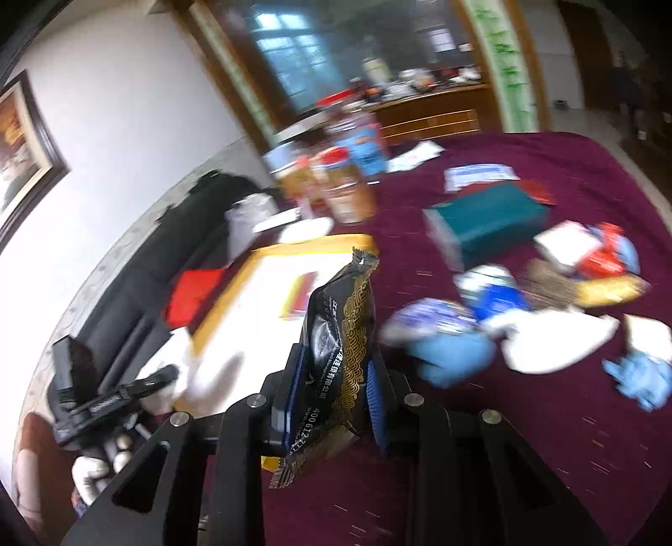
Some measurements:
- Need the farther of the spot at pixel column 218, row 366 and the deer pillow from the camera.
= Deer pillow not found.
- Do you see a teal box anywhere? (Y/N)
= Y.
